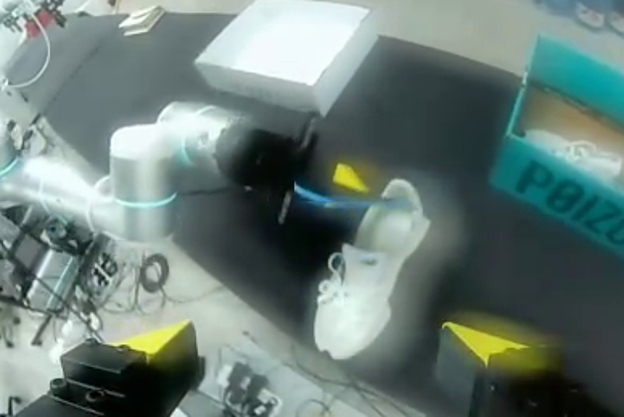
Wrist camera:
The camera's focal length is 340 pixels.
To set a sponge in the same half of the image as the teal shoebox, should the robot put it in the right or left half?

Right.

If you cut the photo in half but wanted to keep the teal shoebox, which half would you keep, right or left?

Right.

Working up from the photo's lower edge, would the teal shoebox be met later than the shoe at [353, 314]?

Yes.

